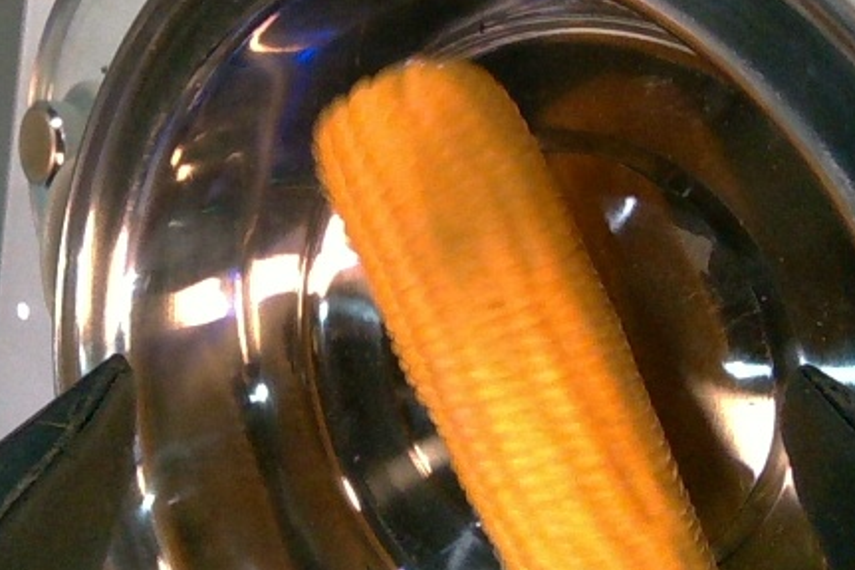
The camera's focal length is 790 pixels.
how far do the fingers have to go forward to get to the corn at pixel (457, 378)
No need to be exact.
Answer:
0.06 m
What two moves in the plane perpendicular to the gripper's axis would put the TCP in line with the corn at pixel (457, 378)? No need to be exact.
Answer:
Right: 0.01 m, down: 0.06 m
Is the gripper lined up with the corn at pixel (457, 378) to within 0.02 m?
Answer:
No
